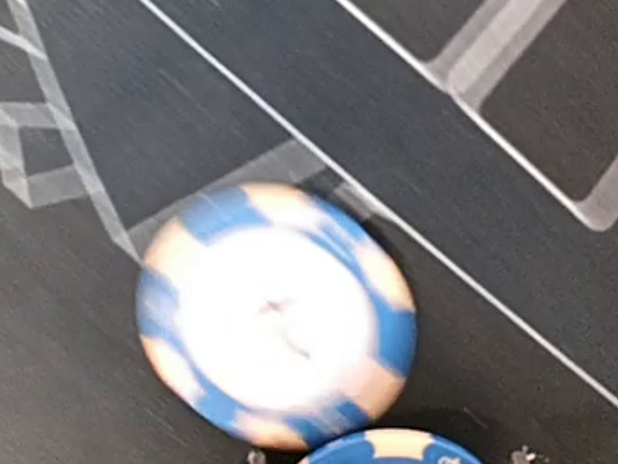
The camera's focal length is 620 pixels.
### Width across the blue disc @ (276, 314), please.
A: 44 millimeters
B: 171 millimeters
C: 87 millimeters
A

